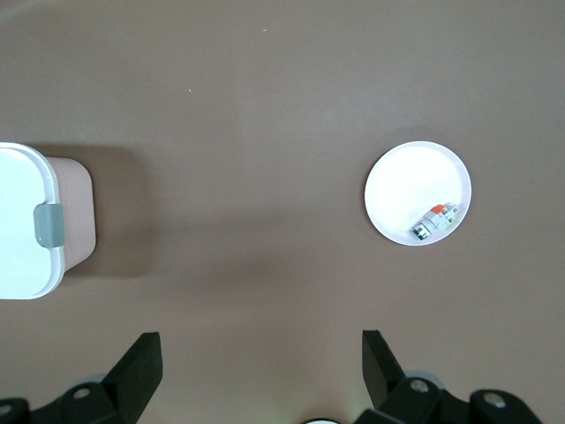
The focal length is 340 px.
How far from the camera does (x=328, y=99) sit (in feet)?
1.957

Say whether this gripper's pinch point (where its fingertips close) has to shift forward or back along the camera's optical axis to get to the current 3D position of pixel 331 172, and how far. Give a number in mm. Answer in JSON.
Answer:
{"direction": "forward", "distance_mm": 453}

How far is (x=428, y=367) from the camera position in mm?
668

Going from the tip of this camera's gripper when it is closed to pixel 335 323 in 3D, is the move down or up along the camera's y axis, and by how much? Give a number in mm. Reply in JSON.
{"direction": "down", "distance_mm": 155}

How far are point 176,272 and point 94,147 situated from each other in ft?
0.919

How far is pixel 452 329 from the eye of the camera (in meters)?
0.652

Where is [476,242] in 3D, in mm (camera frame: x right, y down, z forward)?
(351, 53, 622)

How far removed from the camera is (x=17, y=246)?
20.05 inches

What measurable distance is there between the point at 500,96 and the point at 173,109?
1.871ft

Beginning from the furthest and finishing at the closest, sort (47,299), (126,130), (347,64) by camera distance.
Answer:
(47,299) → (126,130) → (347,64)

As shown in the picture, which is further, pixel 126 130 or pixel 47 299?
pixel 47 299

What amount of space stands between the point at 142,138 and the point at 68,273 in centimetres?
31.5

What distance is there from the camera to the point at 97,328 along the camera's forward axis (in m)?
0.695

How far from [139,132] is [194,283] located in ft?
0.988

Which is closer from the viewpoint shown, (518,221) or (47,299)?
(518,221)

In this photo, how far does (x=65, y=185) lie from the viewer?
0.539 meters

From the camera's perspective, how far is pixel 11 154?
1.592ft

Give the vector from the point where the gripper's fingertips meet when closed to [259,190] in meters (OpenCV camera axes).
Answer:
(-0.035, -0.102, 0.466)

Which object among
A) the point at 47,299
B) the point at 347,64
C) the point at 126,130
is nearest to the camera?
the point at 347,64

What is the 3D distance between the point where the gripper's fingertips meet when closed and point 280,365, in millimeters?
577

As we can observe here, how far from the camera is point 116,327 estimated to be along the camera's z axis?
692 millimetres

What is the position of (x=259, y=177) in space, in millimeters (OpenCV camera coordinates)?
(-47, -65, 626)

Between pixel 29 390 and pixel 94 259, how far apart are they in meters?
0.344

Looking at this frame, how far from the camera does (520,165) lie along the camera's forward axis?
595 mm

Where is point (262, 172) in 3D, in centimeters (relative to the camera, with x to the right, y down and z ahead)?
(-4.0, -7.4, 62.4)

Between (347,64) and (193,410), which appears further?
(193,410)

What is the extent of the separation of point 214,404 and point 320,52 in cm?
71.8
